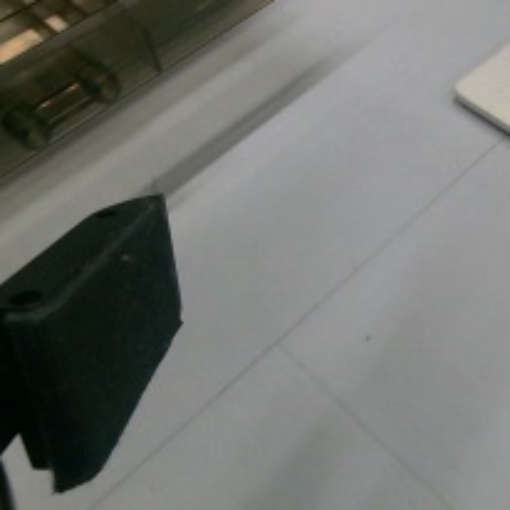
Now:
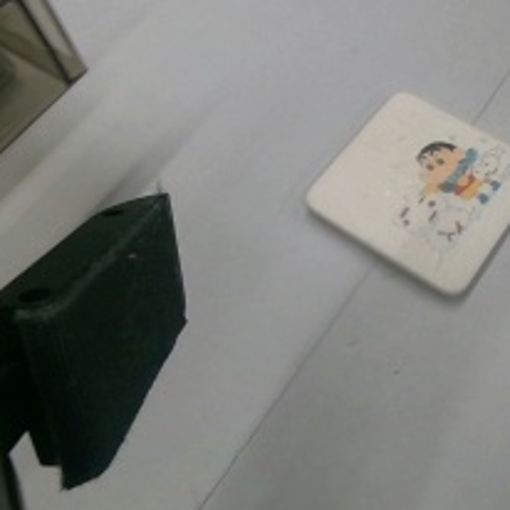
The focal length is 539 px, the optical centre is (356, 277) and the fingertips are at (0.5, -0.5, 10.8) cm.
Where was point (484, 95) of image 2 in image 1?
out of view
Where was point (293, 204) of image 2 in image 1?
[444, 90]
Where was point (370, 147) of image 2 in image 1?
[507, 60]
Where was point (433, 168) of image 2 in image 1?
out of view
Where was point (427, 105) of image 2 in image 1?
out of view
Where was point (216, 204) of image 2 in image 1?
[384, 86]
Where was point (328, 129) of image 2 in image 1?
[474, 49]
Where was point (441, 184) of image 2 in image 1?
out of view
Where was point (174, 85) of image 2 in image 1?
[358, 11]
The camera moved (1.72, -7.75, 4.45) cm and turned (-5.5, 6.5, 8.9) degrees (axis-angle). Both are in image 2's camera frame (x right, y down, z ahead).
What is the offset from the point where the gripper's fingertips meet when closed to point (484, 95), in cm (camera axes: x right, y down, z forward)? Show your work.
Match in image 1: out of view, so can't triangulate
Depth ≈ 19.2 cm
Right of the camera = (x − centre x) × depth / focal length = (484 − 356) × 19.2 / 539 = 4.6 cm
Down from the camera = (y − centre y) × depth / focal length = (95 − 277) × 19.2 / 539 = -6.5 cm
From the fingertips = (right, down, depth) − fingertips = (4.6, -6.5, 19.2) − (0.5, -0.5, 10.8) = (4.1, -6.0, 8.4) cm
Between the fingers? no
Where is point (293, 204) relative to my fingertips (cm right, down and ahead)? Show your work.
Match in image 1: (444, 90)
Lens distortion: small
Corrected for the turn = (444, 90) rotated by (5.5, -6.5, -8.9) degrees = (350, 25)
Disparity in y = 25 − 204 = -179 px
Pixels from centre = 25 − 277 = -252 px
Depth = (focal length × move down − pixels from centre × move ahead) / disparity = (539 × (-7.75) − (-252) × 4.45) / (-179) = (-4177.25 − (-1121.4)) / (-179) = -3055.85 / (-179) = 17.1 cm
Right of the camera = (x − centre x) × depth / focal length = (293 − 356) × 17.1 / 539 = -2.0 cm
Down from the camera = (y − centre y) × depth / focal length = (204 − 277) × 17.1 / 539 = -2.3 cm
From the fingertips = (right, down, depth) − fingertips = (-2.0, -2.3, 17.1) − (0.5, -0.5, 10.8) = (-2.5, -1.8, 6.3) cm
Between the fingers? no
